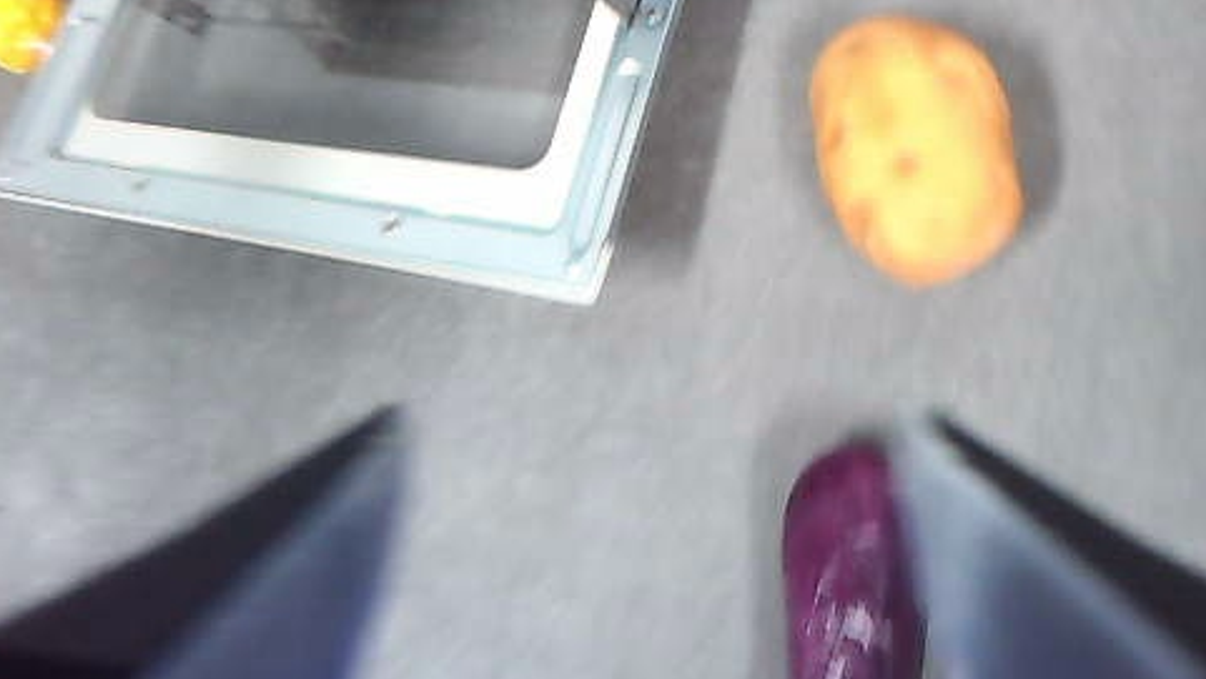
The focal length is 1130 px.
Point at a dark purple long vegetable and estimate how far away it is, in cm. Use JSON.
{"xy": [848, 600], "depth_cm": 32.2}
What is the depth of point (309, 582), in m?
0.101
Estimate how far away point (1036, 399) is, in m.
0.364
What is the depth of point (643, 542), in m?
0.390
